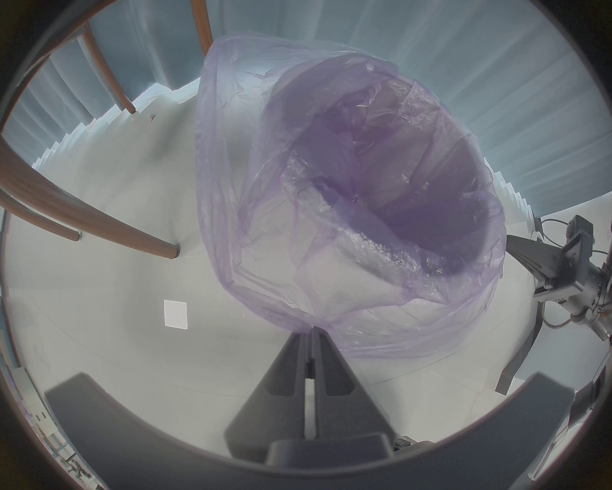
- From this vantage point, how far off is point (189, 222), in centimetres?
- 28.5 centimetres
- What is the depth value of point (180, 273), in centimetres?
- 27.0 centimetres
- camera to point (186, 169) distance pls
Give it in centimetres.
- 29.7 centimetres
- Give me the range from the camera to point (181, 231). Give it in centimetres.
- 28.0 centimetres
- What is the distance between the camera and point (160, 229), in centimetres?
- 27.2 centimetres
